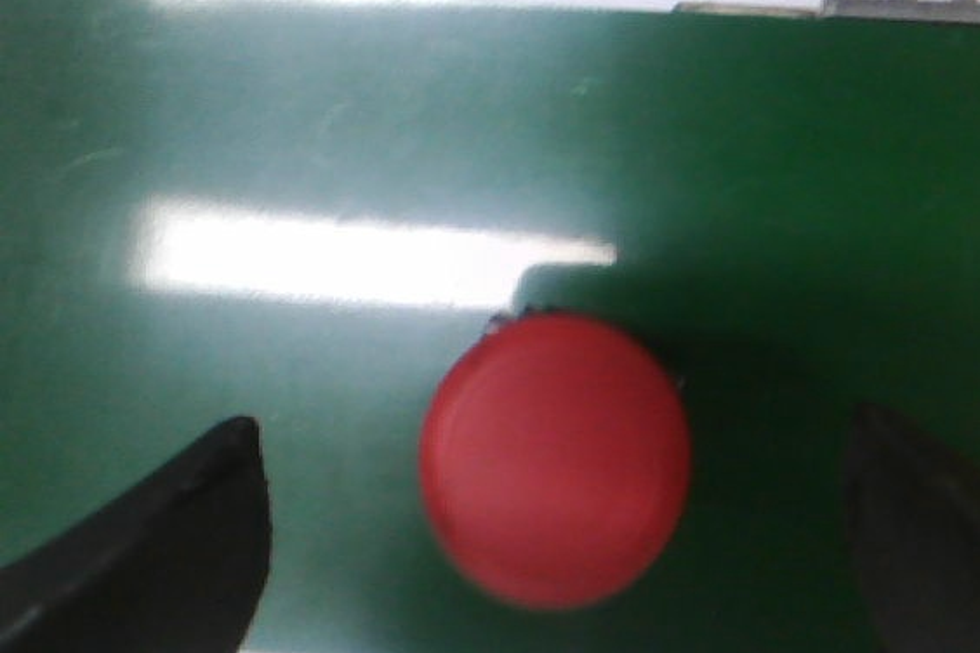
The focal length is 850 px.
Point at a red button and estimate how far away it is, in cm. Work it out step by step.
Position in the image: (553, 438)
Edges: (555, 315), (555, 608)
Span in pixels = 608 - 315 = 293 px
Physical span: about 4.2 cm
Distance = focal length * physical span / span in pixels = 850 * 4.2 / 293 = 12.2 cm
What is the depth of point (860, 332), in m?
0.189
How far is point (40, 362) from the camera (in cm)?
19.9
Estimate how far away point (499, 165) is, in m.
0.196
